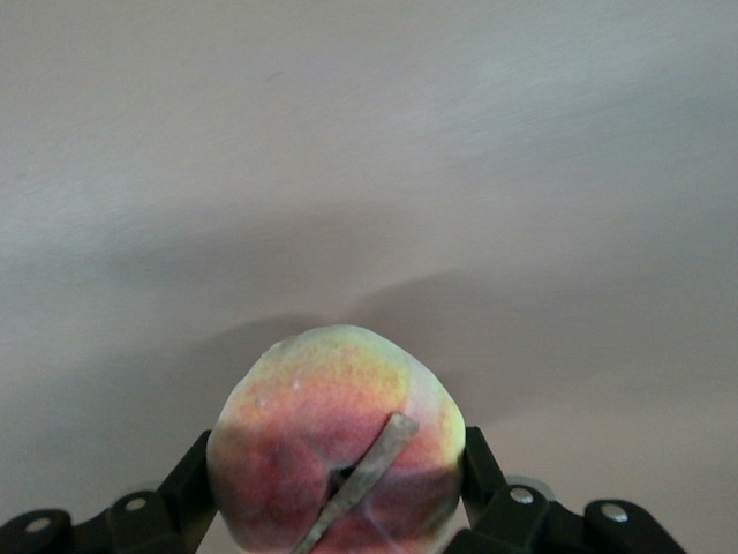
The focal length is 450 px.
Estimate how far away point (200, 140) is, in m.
0.185
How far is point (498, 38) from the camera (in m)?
0.179
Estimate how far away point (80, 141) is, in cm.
18.4
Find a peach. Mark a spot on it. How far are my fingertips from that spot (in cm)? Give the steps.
Where the fingertips would meet: pixel (342, 441), depth ≈ 16.4 cm
Peach: pixel (306, 414), depth ≈ 12.2 cm
Ahead = object depth − fingertip depth = 12.2 − 16.4 = -4.2 cm
Right of the fingertips ≈ -0.7 cm
Down from the fingertips ≈ -2.3 cm
Distance = √(ahead² + right² + down²) = √((-4.2)² + (-0.7)² + (-2.3)²) = 4.8 cm
